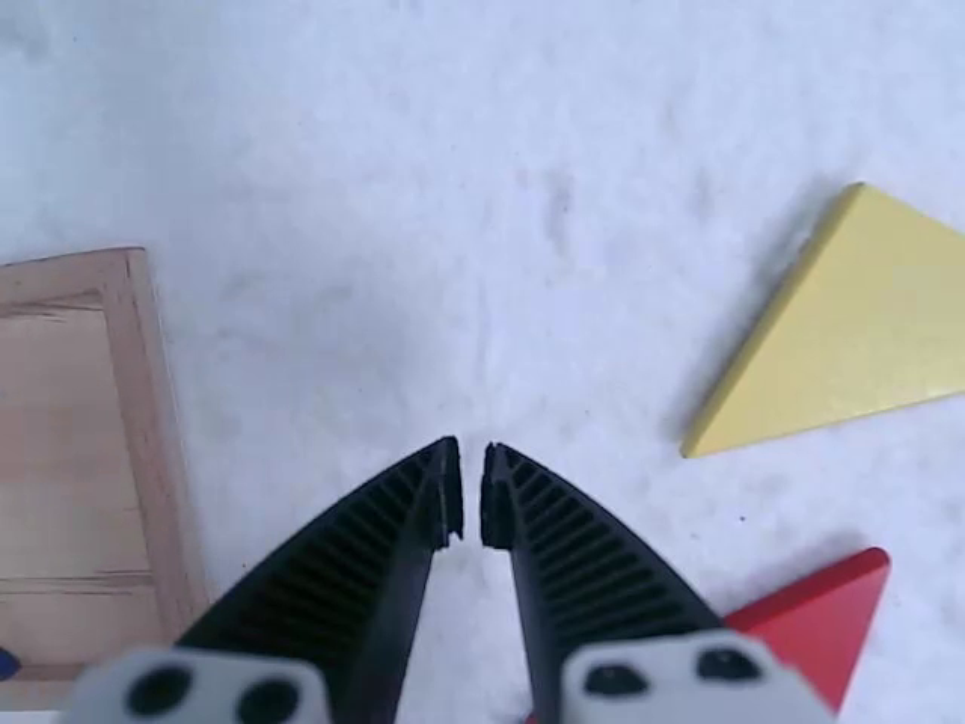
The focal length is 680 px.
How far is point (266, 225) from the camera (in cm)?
16.5
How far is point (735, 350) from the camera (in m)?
0.157
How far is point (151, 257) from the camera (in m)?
0.168
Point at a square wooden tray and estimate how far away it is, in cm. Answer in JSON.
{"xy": [101, 579], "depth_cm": 18.4}
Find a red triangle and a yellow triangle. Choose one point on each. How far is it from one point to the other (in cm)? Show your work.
Red triangle: at (816, 622), depth ~ 15.8 cm
Yellow triangle: at (860, 335), depth ~ 14.7 cm
Offset across the image ~ 6.6 cm
Depth offset = 15.8 - 14.7 = 1.1 cm
Straight-line distance = sqrt(offset across the image**2 + depth offset**2) = sqrt(6.6**2 + 1.1**2) = 6.7 cm
